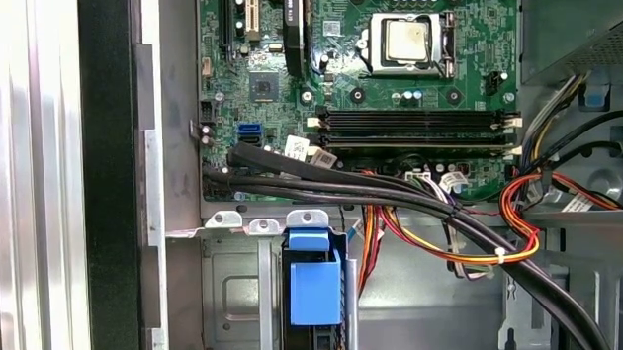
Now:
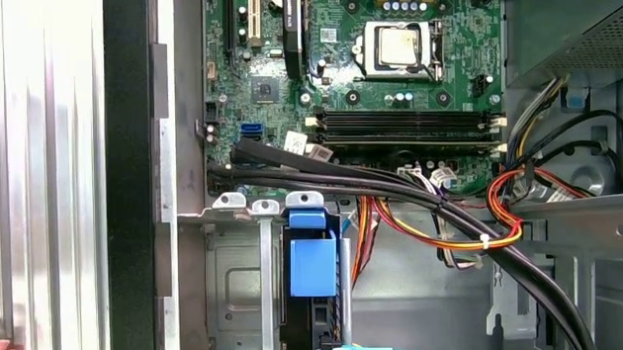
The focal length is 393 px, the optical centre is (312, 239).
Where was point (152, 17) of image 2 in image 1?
[135, 14]
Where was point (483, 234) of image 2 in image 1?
[498, 248]
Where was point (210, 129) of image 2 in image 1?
[205, 129]
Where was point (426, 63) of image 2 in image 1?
[437, 59]
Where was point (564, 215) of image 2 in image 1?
[582, 226]
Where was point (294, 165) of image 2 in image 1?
[295, 172]
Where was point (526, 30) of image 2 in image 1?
[545, 22]
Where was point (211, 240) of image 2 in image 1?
[207, 247]
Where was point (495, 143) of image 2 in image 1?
[510, 146]
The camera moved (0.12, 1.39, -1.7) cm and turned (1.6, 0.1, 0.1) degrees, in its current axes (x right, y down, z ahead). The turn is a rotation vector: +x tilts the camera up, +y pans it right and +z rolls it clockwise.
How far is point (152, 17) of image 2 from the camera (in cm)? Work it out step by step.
Same point in image 1: (135, 14)
Lens distortion: small
With the camera's turn undone = (135, 14) rotated by (-1.6, -0.1, -0.1) degrees = (137, 28)
Shift in x = 137 − 152 = -15 px
Pixels from centre = 137 − 312 = -175 px
Depth = (focal length × move right − pixels from centre × move ahead) / shift = (393 × 0.12 − (-175) × (-1.7)) / (-15) = (47.16 − 297.5) / (-15) = -250.34 / (-15) = 16.7 cm
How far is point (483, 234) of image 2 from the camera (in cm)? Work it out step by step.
Same point in image 1: (498, 248)
Lens distortion: small
With the camera's turn undone = (498, 248) rotated by (-1.6, -0.1, -0.1) degrees = (497, 259)
Shift in y = 259 − 234 = 25 px
Pixels from centre = 259 − 239 = 20 px
Depth = (focal length × move down − pixels from centre × move ahead) / shift = (393 × 1.39 − 20 × (-1.7)) / 25 = (546.27 − (-34)) / 25 = 580.27 / 25 = 23.2 cm
